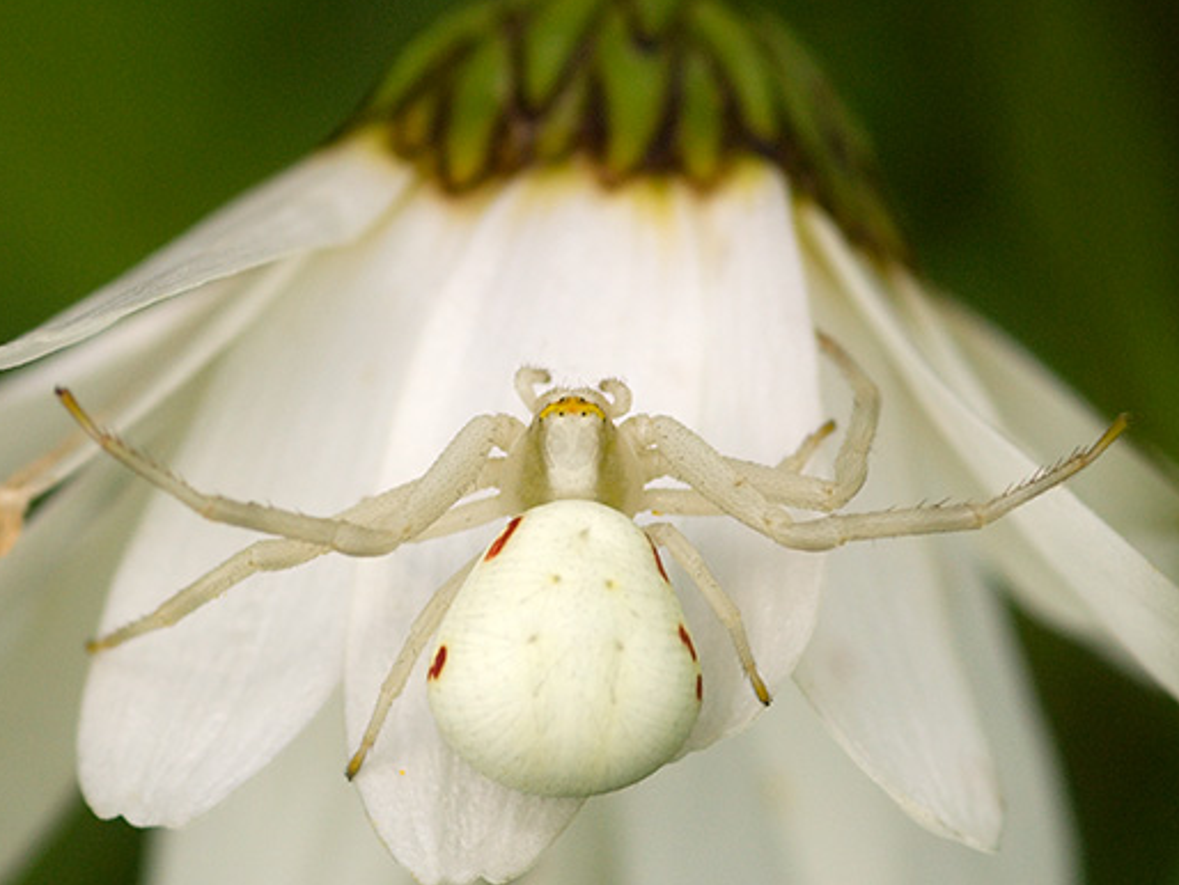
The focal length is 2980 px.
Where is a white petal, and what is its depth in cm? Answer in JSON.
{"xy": [588, 324], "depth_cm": 6.6}
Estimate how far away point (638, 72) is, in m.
0.069
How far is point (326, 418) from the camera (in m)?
0.067
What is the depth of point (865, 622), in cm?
6.7
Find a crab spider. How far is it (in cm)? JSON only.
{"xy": [570, 572], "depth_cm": 6.2}
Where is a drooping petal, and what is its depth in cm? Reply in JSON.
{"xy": [274, 457], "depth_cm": 6.8}
